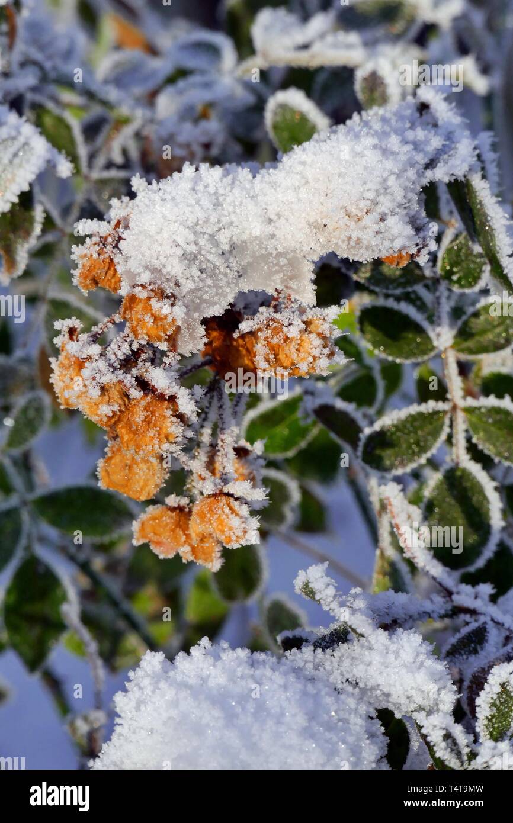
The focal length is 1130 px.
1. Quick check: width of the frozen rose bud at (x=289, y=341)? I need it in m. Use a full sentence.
The true width of the frozen rose bud at (x=289, y=341) is 0.026 m.
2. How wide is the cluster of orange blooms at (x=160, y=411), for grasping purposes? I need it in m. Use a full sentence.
Measured across, the cluster of orange blooms at (x=160, y=411) comes to 0.070 m.
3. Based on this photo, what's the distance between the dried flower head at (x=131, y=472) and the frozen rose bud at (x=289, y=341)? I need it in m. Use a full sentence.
From the dried flower head at (x=131, y=472) to the frozen rose bud at (x=289, y=341) it is 0.056 m.
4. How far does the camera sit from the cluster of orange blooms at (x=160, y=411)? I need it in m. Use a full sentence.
Along the camera's viewing axis, the cluster of orange blooms at (x=160, y=411) is 0.295 m out.
